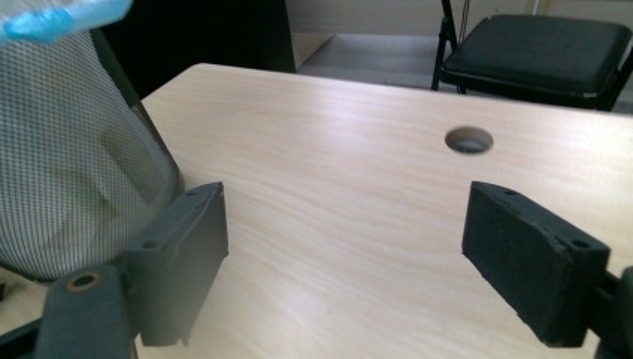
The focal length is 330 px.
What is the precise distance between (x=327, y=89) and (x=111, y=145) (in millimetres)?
317

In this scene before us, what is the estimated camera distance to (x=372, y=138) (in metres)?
0.400

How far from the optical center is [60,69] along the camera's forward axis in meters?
0.232

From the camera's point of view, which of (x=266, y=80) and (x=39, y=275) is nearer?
(x=39, y=275)

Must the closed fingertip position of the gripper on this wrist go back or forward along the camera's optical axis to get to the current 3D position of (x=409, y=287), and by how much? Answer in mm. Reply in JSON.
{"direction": "forward", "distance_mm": 149}

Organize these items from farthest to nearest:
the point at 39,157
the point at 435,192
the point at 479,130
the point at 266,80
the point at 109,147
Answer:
1. the point at 266,80
2. the point at 479,130
3. the point at 435,192
4. the point at 109,147
5. the point at 39,157

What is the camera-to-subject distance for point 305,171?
381 mm

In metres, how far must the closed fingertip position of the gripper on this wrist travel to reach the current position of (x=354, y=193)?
0.233

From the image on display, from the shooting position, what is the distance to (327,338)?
9.69 inches

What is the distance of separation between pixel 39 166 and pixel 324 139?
28.3 cm

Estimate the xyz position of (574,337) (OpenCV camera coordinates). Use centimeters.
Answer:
(5.5, 3.4, 6.9)

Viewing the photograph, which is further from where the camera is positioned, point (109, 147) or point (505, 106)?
point (505, 106)

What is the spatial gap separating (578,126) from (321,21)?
1.612 meters

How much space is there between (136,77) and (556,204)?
1.544 meters

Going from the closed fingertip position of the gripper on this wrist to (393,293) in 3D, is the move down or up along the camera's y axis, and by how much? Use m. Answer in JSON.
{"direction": "down", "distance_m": 0.086}

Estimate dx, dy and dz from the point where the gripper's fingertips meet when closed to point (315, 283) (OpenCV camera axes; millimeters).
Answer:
(-9, 83, 167)

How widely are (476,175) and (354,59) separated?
186.3 cm

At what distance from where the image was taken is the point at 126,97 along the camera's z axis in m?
0.301

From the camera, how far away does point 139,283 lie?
6.4 cm

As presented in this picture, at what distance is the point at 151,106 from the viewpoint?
57.0cm

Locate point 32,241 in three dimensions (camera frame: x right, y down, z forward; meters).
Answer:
(-0.233, 0.051, 0.264)

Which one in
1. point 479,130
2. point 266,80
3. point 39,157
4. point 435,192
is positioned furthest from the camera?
point 266,80

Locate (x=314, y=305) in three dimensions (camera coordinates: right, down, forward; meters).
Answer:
(-0.001, 0.104, 0.266)

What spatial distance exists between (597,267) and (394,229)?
0.794 ft

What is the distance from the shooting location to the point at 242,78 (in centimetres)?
58.1

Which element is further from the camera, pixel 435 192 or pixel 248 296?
pixel 435 192

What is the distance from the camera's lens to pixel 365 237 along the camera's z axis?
30.2 cm
